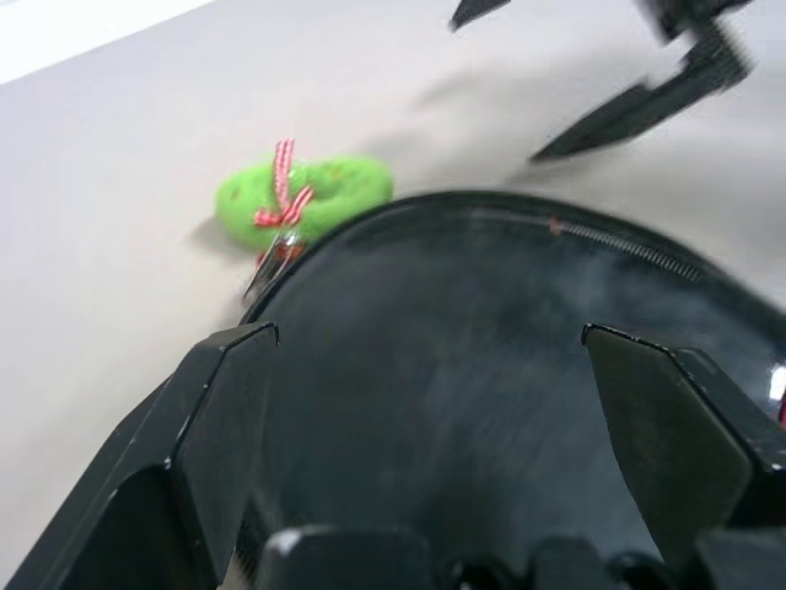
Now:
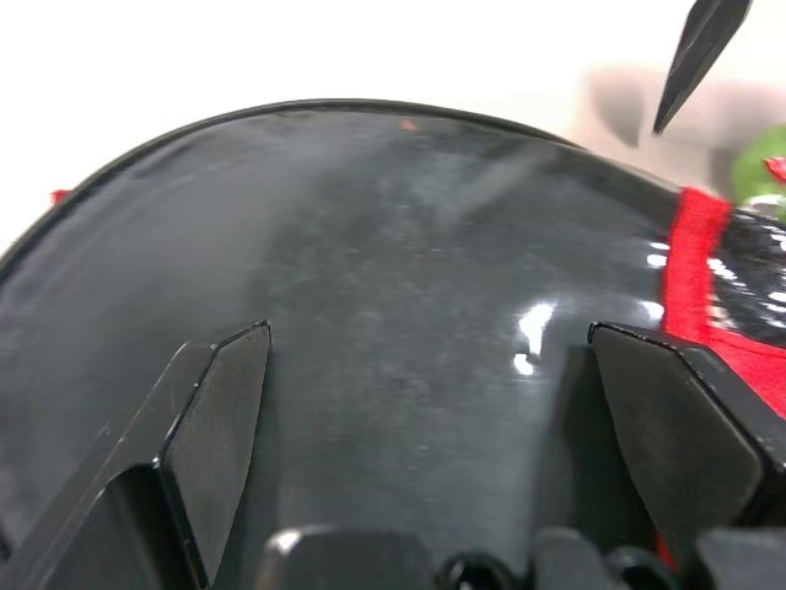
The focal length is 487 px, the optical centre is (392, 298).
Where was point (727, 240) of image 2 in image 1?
out of view
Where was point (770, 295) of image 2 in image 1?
out of view
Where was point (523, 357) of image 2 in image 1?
hidden
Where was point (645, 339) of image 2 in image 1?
on the gripper
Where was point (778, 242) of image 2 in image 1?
out of view
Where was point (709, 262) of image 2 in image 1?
out of view
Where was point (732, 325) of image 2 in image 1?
out of view
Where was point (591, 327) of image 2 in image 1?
on the gripper
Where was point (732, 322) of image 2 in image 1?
out of view
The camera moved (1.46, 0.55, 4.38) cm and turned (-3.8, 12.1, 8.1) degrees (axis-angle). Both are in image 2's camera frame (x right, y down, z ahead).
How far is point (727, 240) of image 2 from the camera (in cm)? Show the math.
Same point in image 1: out of view, so can't triangulate
Depth ≈ 12.1 cm
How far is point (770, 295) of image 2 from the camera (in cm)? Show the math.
Same point in image 1: out of view, so can't triangulate
Depth ≈ 11.3 cm
